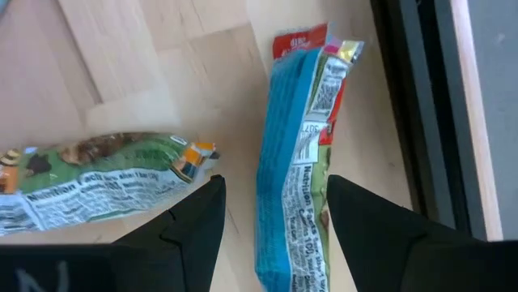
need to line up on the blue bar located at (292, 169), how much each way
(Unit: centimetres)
0.3 centimeters to the right, then 1.0 centimeters up
